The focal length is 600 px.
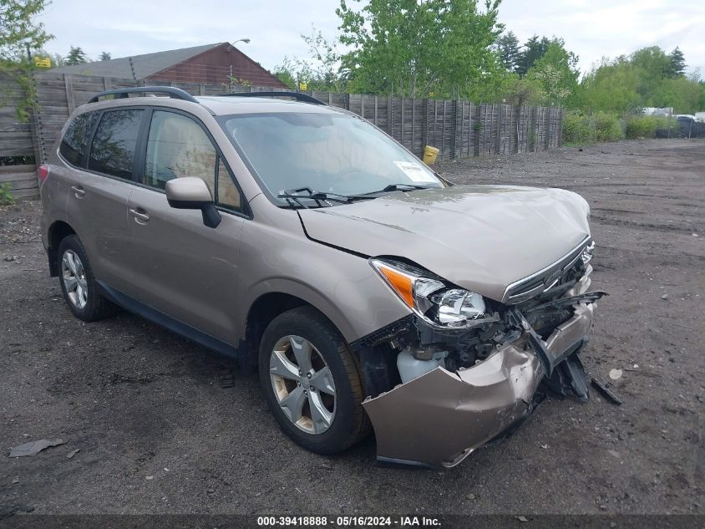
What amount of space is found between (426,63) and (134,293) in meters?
27.2

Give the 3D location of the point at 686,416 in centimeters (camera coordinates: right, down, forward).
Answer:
(199, 91, 354)

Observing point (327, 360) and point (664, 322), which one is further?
point (664, 322)

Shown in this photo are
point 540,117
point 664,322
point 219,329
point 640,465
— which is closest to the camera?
point 640,465

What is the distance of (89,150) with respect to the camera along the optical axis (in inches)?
192

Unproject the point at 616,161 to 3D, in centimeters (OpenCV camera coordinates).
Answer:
(1077, -419, 2424)

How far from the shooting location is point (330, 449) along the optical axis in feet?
10.1

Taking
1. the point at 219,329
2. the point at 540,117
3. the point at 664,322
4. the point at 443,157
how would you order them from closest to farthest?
1. the point at 219,329
2. the point at 664,322
3. the point at 443,157
4. the point at 540,117

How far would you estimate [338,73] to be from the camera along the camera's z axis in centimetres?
3173

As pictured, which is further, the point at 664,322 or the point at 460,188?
the point at 664,322

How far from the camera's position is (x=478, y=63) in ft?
99.1

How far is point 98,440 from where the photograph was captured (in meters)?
3.40

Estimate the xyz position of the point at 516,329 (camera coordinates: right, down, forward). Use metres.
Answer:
(0.78, 0.31, 2.83)

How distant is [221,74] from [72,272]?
120 feet

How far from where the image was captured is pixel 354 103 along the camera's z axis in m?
17.7

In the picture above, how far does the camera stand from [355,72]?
30.3m

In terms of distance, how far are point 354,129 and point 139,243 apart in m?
1.75

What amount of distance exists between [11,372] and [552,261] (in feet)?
12.5

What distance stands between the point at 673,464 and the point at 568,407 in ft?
2.22

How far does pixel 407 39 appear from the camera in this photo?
94.8ft

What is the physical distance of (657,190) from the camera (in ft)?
46.3

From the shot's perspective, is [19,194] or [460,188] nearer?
[460,188]

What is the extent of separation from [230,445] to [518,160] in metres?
23.4
